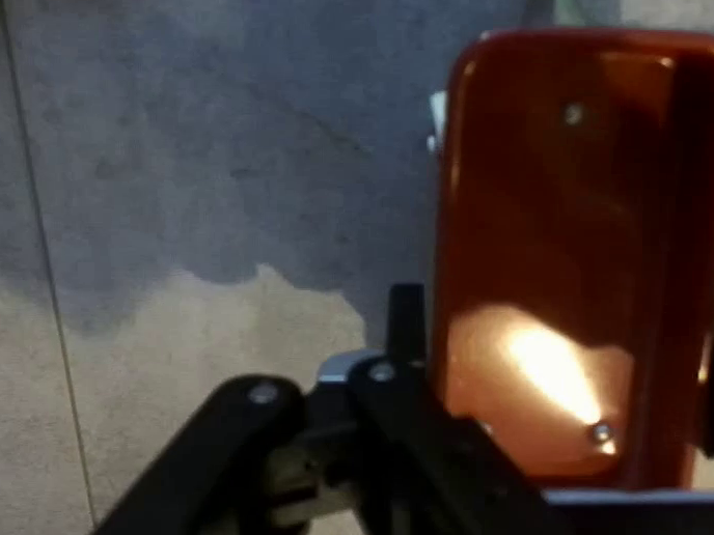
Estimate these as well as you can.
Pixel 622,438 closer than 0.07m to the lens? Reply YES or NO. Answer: NO
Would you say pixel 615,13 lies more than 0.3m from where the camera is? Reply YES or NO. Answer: NO
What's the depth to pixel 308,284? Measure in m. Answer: 0.172m
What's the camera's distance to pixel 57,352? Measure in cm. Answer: 17.8cm
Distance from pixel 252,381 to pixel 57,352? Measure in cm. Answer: 7.8cm
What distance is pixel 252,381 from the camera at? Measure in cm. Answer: 12.0cm
